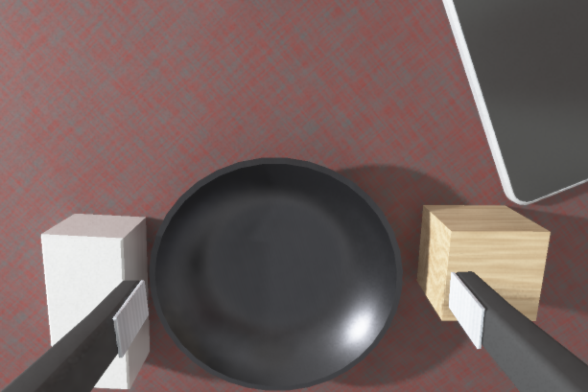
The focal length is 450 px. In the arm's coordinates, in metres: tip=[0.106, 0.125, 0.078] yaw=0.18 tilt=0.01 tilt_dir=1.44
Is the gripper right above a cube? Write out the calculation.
Cube: at (481, 251)
Going straight down, the gripper lands at: (295, 216)
Gap right in the picture ~ 0.084 m
Gap up in the picture ~ -0.006 m
Picture right, in the arm's axes = (cos(yaw), sin(yaw)) = (cos(0.18), sin(0.18)) = (0.984, 0.179)
Picture up, in the arm's axes = (-sin(yaw), cos(yaw)) = (-0.179, 0.984)
Move = gap right * picture right + gap up * picture up = 0.084 * (0.984, 0.179) + (-0.006) * (-0.179, 0.984) = (0.084, 0.009) m
Goal = tip + move = (0.106, 0.125) + (0.084, 0.009) = (0.190, 0.134) m
Length of the move = sqrt(0.084**2 + 0.009**2) = 0.084 m
Lined up (within 0.02 m)? 0.084 >= 0.02, so no
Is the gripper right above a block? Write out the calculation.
Block: at (91, 274)
Going straight down, the gripper lands at: (295, 216)
Gap right in the picture ~ -0.098 m
Gap up in the picture ~ -0.016 m
Picture right, in the arm's axes = (cos(yaw), sin(yaw)) = (cos(0.18), sin(0.18)) = (0.984, 0.179)
Picture up, in the arm's axes = (-sin(yaw), cos(yaw)) = (-0.179, 0.984)
Move = gap right * picture right + gap up * picture up = -0.098 * (0.984, 0.179) + (-0.016) * (-0.179, 0.984) = (-0.094, -0.033) m
Goal = tip + move = (0.106, 0.125) + (-0.094, -0.033) = (0.012, 0.092) m
Length of the move = sqrt((-0.094)**2 + (-0.033)**2) = 0.100 m
Lined up (within 0.02 m)? 0.100 >= 0.02, so no
